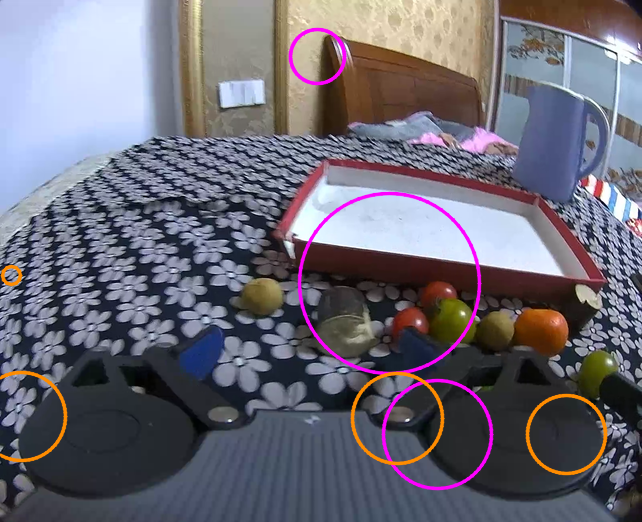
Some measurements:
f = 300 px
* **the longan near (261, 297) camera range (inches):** 7.8
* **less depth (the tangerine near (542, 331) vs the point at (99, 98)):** tangerine near (542, 331)
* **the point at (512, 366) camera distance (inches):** 2.8
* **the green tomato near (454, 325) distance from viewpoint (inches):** 6.6
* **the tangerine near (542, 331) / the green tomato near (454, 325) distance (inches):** 2.6
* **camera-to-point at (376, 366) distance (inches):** 6.4
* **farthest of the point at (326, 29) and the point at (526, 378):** point at (326, 29)
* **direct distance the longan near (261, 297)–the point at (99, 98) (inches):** 35.9
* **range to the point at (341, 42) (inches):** 40.7
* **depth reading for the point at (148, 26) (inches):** 24.9
